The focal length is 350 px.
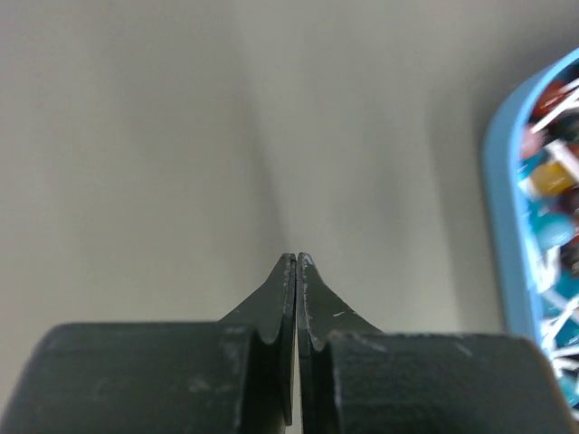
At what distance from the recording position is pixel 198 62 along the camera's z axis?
0.186m

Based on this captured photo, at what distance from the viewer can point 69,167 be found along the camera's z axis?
215 mm

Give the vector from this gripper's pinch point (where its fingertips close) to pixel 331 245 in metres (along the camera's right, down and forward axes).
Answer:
(0.019, -0.004, 0.038)

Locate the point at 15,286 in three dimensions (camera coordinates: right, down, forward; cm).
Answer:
(-19.1, 4.7, 24.0)

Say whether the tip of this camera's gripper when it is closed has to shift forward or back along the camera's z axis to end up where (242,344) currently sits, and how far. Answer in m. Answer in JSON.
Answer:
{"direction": "back", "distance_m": 0.114}

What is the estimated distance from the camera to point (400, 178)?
174mm

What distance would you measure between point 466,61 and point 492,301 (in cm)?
11.6

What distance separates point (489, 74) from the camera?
0.158m

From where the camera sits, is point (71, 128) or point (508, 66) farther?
point (71, 128)

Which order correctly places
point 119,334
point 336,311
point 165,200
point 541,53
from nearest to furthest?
1. point 119,334
2. point 336,311
3. point 541,53
4. point 165,200

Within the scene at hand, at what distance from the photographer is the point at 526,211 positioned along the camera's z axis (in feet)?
0.497

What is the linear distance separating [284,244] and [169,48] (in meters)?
0.122

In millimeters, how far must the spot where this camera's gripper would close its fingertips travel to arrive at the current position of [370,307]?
63

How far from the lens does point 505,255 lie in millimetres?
156

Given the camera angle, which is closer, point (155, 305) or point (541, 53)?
point (541, 53)

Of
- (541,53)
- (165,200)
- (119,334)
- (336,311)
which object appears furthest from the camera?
(165,200)

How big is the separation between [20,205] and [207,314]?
5.66 inches

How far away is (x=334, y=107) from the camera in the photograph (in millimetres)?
175

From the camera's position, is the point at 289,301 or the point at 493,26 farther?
the point at 493,26

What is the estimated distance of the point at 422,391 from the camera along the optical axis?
0.030 m

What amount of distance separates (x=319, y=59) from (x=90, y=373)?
0.171m

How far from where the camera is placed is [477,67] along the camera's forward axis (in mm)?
159

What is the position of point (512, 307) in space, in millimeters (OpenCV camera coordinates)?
(100, 41, 160)

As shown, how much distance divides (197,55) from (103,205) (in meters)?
0.106

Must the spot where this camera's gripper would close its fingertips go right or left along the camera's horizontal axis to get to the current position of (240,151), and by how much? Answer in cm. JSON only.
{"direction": "left", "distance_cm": 3.0}

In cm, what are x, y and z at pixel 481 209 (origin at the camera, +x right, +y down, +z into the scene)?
(9.0, -0.4, 16.9)

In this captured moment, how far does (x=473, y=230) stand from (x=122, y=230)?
0.196 meters
